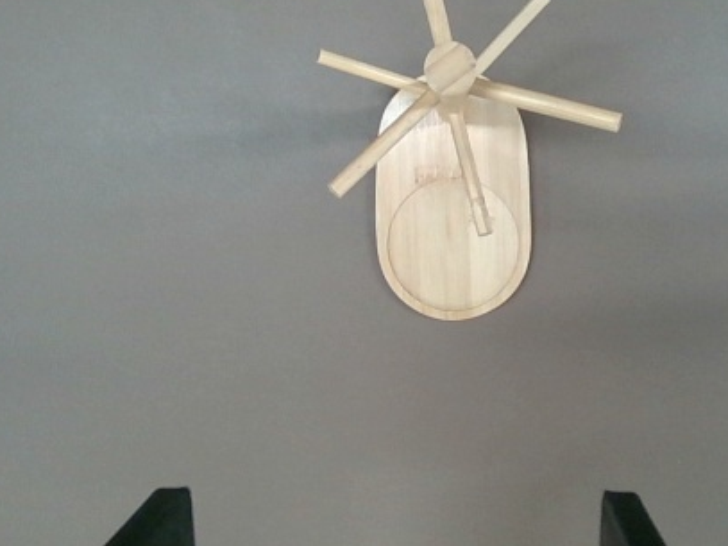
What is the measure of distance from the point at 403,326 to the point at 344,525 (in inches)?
8.29

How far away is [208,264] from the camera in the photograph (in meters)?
0.661

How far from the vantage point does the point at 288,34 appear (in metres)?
0.617

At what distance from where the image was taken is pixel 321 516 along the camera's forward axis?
0.690m

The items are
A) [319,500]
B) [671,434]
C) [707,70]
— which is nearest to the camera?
[707,70]

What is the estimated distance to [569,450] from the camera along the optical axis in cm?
64.6

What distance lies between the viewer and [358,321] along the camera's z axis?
652 millimetres

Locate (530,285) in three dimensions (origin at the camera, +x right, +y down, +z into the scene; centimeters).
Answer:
(15.3, 1.1, 62.5)

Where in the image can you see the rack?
(451, 183)

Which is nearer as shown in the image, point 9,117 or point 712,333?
point 712,333

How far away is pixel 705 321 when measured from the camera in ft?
1.998

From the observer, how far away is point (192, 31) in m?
0.627

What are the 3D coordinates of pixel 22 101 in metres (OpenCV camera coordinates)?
(-0.306, -0.155, 0.657)

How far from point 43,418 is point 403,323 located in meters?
0.364

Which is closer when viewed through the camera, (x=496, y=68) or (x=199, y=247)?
(x=496, y=68)

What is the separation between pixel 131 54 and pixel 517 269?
1.290ft

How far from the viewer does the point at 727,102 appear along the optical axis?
0.576m

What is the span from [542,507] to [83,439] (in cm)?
45.3
